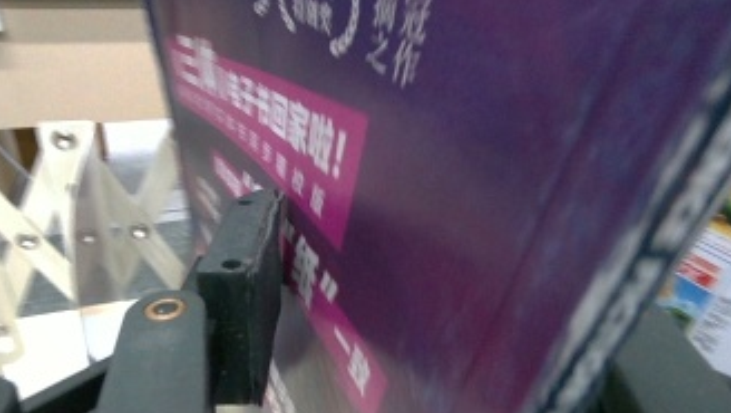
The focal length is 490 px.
[request] What is the depth value of pixel 125,286 in mm? Leave out the unit.
[reply] 260
[request] Which of pixel 145,155 and pixel 259,110 is at the greater distance from the camera?
[reply] pixel 145,155
[request] Depth ordering question: pixel 306,277 in front of pixel 725,217 relative to the camera? (Y/N)
[reply] Y
[request] I need the actual distance from pixel 145,155 to pixel 259,110, not the on-screen one. Report lengths in mm. Leave out the unit.
[reply] 2008
[request] distance from camera to pixel 121,119 in mm? Leave out the unit.
[reply] 1350
[request] Tell me the distance from the viewpoint to pixel 72,61. Report lengths in mm. Leave out the unit.
[reply] 1218
